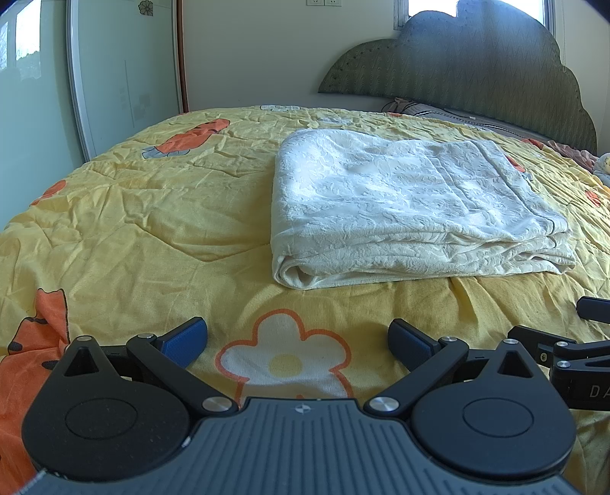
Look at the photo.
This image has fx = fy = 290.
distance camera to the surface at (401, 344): 12 centimeters
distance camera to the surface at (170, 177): 30 centimeters
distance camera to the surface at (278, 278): 16 centimeters
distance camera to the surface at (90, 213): 24 centimeters
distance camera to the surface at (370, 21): 102 centimeters
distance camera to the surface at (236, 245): 20 centimeters
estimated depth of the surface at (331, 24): 105 centimeters
